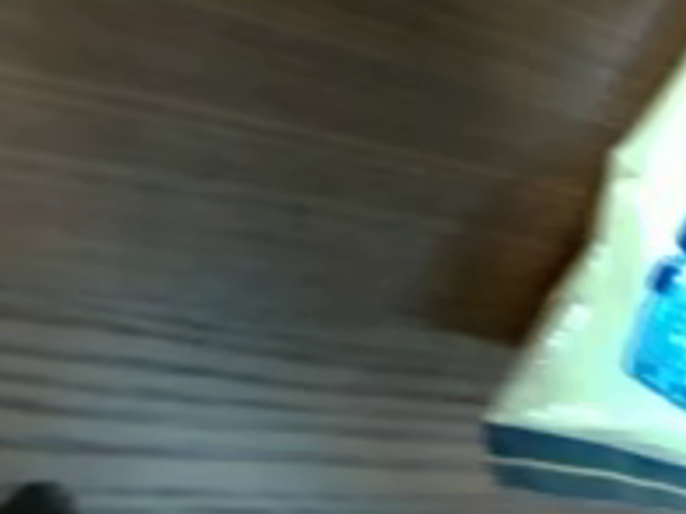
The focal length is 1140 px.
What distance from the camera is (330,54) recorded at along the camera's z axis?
18.5 centimetres

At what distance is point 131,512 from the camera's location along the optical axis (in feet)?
0.701

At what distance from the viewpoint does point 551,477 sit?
0.234 metres

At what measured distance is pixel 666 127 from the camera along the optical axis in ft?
0.722

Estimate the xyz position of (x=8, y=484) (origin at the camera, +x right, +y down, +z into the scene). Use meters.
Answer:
(-0.055, 0.037, 0.198)

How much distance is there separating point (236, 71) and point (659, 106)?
0.094m

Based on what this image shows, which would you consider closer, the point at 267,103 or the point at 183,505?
the point at 267,103

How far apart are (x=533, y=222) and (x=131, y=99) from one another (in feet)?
0.297

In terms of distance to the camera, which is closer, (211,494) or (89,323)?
(89,323)

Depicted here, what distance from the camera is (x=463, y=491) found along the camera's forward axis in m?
0.258

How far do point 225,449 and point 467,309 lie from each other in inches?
2.14

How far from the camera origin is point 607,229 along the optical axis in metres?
0.218

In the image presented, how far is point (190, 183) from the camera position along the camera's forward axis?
18.4 cm

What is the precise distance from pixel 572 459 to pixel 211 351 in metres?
0.079

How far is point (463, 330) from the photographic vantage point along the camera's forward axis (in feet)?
0.764

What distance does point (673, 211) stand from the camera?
216 millimetres

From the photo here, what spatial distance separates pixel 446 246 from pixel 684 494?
3.32 inches

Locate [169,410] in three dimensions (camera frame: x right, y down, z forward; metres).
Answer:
(-0.030, 0.027, 0.206)

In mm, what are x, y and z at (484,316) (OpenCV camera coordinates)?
(29, 12, 233)

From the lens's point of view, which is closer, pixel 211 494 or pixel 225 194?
pixel 225 194
